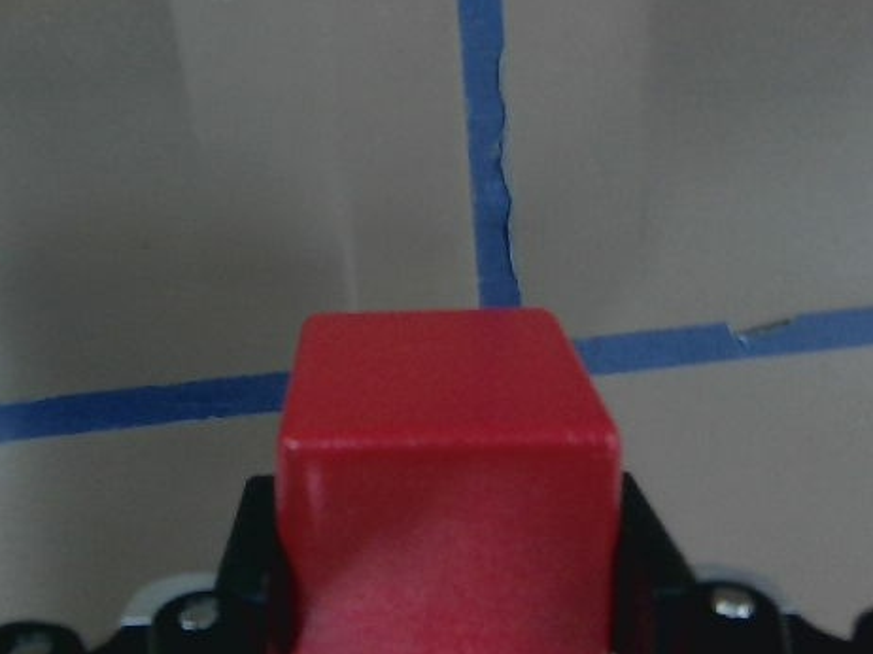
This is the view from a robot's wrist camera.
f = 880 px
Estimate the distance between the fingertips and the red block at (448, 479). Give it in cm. 3.6 centimetres
